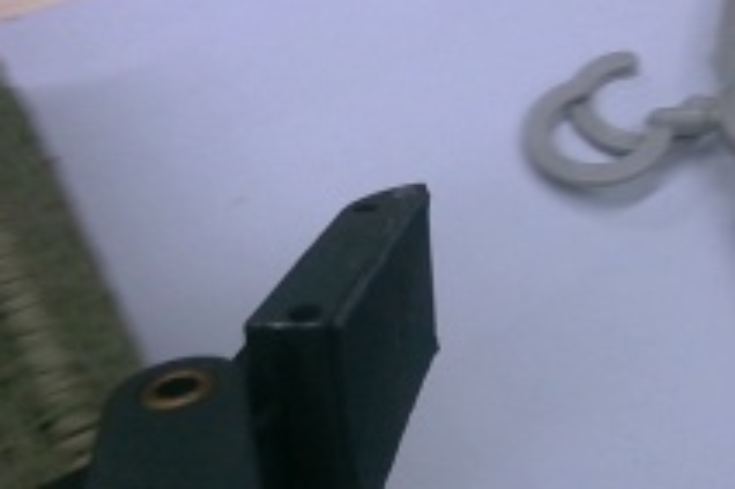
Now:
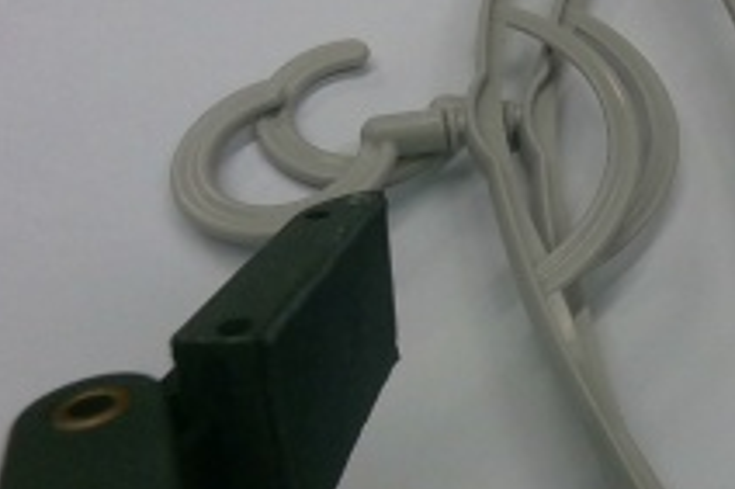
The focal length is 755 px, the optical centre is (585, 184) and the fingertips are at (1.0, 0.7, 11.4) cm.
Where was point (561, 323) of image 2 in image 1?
out of view
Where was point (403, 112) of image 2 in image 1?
[674, 106]
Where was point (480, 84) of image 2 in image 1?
[727, 87]
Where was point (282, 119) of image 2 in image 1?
[586, 107]
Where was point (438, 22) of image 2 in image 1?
[683, 39]
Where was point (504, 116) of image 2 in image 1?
out of view
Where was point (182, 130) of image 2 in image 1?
[521, 110]
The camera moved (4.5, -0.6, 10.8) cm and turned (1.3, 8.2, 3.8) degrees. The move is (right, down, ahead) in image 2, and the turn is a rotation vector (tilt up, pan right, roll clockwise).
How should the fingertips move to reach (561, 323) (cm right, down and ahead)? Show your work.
Same point in image 1: out of view, so can't triangulate
Depth ~ 20.4 cm
Right of the camera = (x - centre x) * depth / focal length = (561 - 585) * 20.4 / 755 = -0.6 cm
Down from the camera = (y - centre y) * depth / focal length = (323 - 184) * 20.4 / 755 = 3.8 cm
From the fingertips = (right, down, depth) - fingertips = (-0.6, 3.8, 20.4) - (1.0, 0.7, 11.4) = (-1.6, 3.1, 9.0) cm
Between the fingers? no
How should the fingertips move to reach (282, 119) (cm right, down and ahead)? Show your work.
Same point in image 1: (586, 107)
Lens distortion: small
Without the rotation = (586, 107) rotated by (-1.3, -8.2, -3.8) degrees = (473, 127)
Shift in x = 473 - 282 = 191 px
Pixels from centre = 473 - 585 = -112 px
Depth = (focal length * move right - pixels from centre * move ahead) / shift = (755 * 4.5 - (-112) * 10.8) / 191 = (3397.5 - (-1209.6)) / 191 = 4607.1 / 191 = 24.1 cm
Right of the camera = (x - centre x) * depth / focal length = (282 - 585) * 24.1 / 755 = -9.7 cm
Down from the camera = (y - centre y) * depth / focal length = (119 - 184) * 24.1 / 755 = -2.1 cm
From the fingertips = (right, down, depth) - fingertips = (-9.7, -2.1, 24.1) - (1.0, 0.7, 11.4) = (-10.7, -2.8, 12.7) cm
Between the fingers? no
